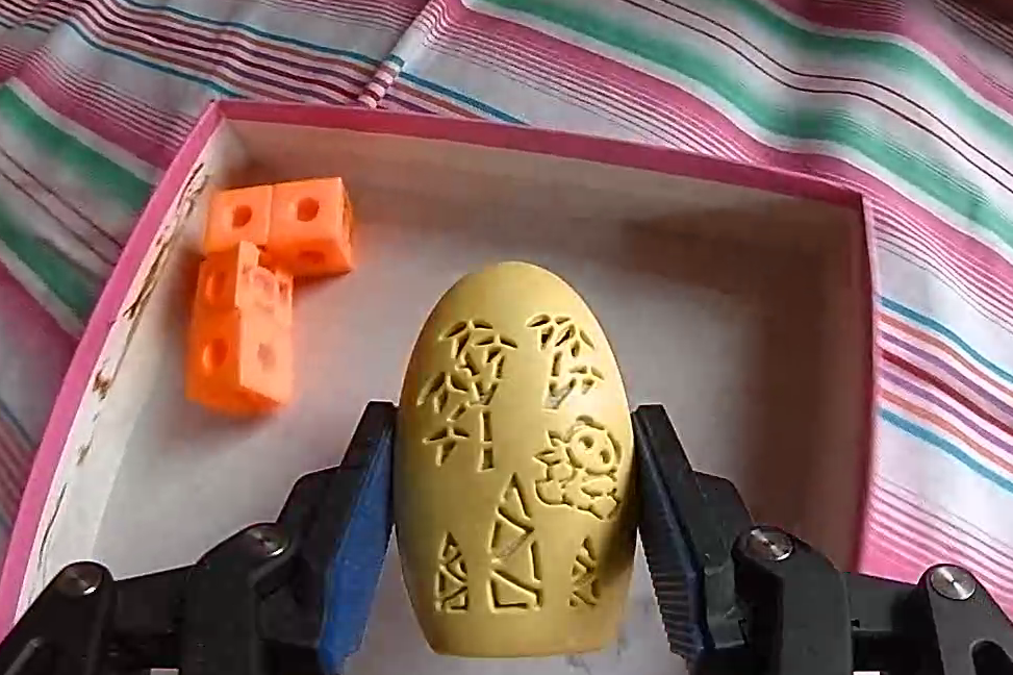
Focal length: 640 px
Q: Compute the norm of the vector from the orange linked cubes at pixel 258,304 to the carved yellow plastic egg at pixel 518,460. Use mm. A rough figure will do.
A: 87
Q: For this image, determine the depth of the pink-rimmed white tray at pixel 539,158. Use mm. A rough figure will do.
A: 162
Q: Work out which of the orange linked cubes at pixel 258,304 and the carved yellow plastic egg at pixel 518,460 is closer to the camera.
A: carved yellow plastic egg
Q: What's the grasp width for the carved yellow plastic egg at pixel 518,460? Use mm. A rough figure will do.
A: 40
